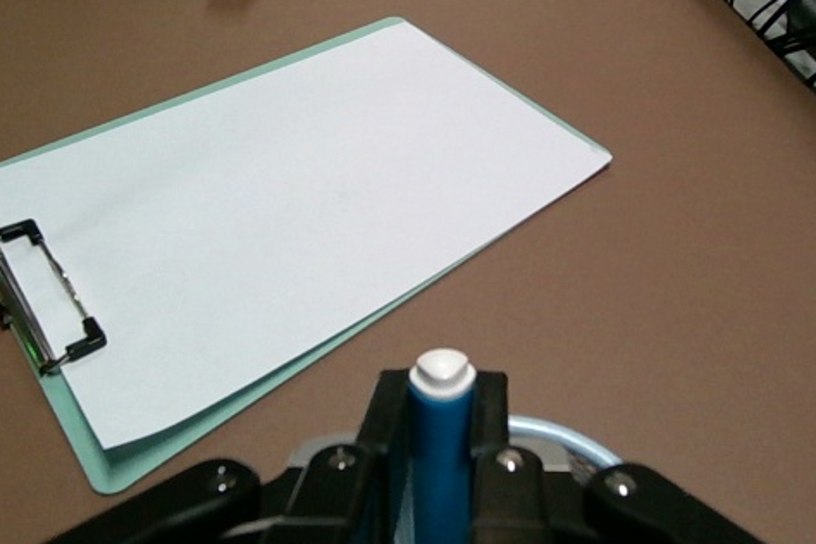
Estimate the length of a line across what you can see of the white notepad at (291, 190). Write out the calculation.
True size: about 27.7 cm
Opposite edges: (81, 296), (503, 85)
Size in the image = sqrt((503 - 81)^2 + (296 - 85)^2) = 472 px
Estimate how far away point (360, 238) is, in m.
0.349
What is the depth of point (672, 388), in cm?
29.7
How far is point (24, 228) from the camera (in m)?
0.330
